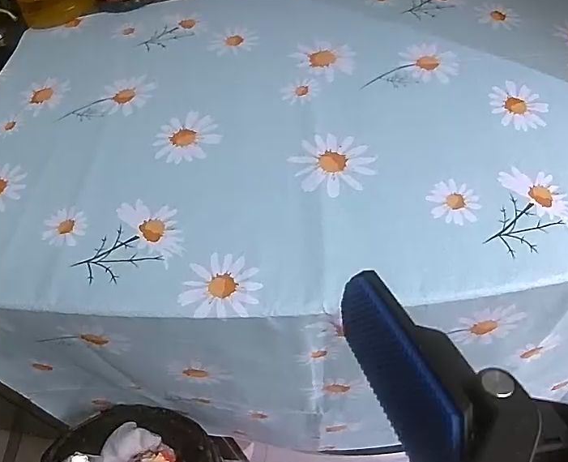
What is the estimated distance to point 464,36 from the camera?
1.563ft

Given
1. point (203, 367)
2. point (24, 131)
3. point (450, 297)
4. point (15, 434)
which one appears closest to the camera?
point (450, 297)

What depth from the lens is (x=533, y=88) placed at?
16.69 inches

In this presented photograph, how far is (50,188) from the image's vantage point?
407mm

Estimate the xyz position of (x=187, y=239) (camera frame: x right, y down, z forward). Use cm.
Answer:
(-7.1, 0.7, 36.6)

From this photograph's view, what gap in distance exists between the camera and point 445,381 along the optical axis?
8.5 cm

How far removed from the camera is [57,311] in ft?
1.113

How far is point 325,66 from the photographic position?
1.539ft

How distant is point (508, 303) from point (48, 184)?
395mm

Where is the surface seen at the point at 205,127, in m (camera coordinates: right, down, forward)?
(-0.070, -0.092, 0.435)

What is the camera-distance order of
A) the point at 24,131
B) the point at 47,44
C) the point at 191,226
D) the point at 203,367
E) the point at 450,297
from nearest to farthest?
the point at 450,297
the point at 191,226
the point at 203,367
the point at 24,131
the point at 47,44

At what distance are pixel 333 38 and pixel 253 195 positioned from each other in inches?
8.53

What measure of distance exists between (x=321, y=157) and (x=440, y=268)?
0.135 m

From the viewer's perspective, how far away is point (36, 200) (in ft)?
1.311

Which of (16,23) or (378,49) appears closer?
(378,49)

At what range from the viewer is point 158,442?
634 millimetres

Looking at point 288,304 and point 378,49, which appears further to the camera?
point 378,49

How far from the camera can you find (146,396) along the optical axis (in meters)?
0.544

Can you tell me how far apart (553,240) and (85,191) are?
1.253 feet

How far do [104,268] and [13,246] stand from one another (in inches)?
3.59

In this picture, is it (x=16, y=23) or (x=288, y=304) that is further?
(x=16, y=23)

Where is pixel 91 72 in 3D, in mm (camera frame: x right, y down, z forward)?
(-211, -176, 505)

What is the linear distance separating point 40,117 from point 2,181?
0.091m
